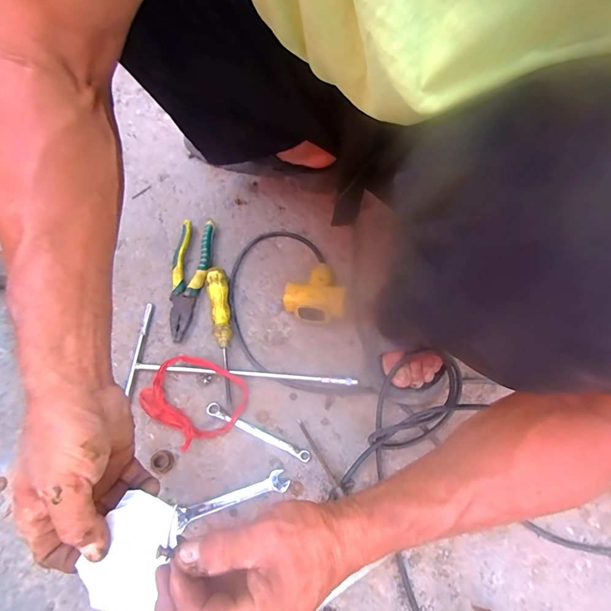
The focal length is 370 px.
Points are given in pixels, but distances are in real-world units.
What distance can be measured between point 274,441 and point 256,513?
7.9cm

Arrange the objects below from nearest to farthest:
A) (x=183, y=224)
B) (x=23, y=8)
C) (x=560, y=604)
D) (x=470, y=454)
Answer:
(x=23, y=8) → (x=470, y=454) → (x=560, y=604) → (x=183, y=224)

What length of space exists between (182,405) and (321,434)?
0.592 feet

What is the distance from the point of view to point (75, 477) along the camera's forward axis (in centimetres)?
23.4

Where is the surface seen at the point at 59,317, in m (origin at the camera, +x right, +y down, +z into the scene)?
(-0.176, 0.009, 0.262)

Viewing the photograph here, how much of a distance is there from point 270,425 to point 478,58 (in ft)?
1.359

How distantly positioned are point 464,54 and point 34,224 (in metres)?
0.282

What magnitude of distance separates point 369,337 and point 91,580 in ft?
1.257

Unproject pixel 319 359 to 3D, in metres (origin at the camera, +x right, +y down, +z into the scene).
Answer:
(0.020, 0.075, 0.506)

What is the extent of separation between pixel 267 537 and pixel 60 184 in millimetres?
281

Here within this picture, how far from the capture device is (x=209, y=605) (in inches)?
8.96

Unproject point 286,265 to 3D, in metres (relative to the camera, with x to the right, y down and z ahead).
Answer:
(-0.030, -0.061, 0.563)

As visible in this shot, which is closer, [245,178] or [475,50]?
[475,50]

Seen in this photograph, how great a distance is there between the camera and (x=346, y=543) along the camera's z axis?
256mm

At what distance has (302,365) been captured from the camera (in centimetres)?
49.7

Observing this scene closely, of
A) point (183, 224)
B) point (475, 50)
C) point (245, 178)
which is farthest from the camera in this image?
point (245, 178)

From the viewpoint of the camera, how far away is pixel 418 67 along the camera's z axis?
191mm

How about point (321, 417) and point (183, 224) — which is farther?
point (183, 224)

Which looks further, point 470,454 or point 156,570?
point 470,454

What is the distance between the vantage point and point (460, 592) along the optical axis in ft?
1.304

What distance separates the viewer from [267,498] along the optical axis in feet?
1.394

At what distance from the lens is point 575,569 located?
0.413 metres

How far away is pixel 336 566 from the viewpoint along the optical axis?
0.253 metres
